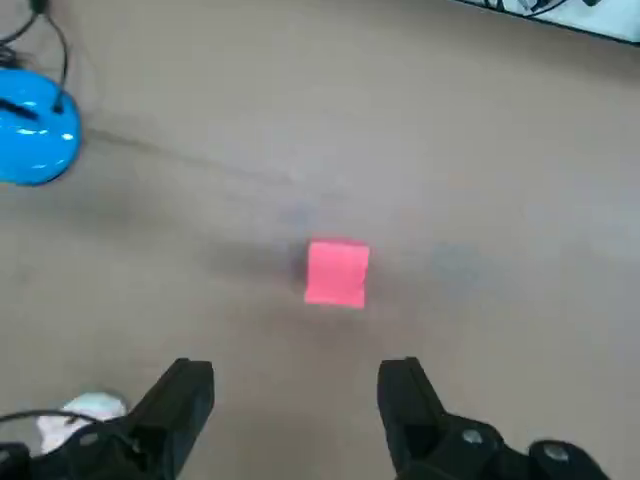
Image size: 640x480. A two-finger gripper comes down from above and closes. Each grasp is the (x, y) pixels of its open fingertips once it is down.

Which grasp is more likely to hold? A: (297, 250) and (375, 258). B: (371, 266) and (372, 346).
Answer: A

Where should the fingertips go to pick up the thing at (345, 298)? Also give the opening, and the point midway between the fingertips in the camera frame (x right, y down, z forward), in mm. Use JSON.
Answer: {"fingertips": [[297, 266], [370, 273]], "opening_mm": 80, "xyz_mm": [12, 28, 418]}

